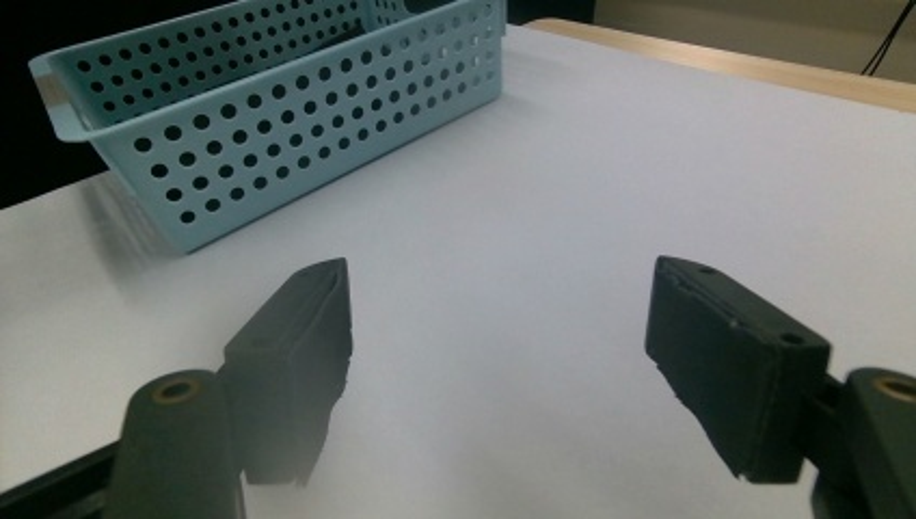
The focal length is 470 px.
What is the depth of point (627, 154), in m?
0.305
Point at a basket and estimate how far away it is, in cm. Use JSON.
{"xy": [292, 107], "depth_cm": 27.1}
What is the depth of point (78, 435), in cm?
19.5
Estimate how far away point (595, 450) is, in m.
0.167
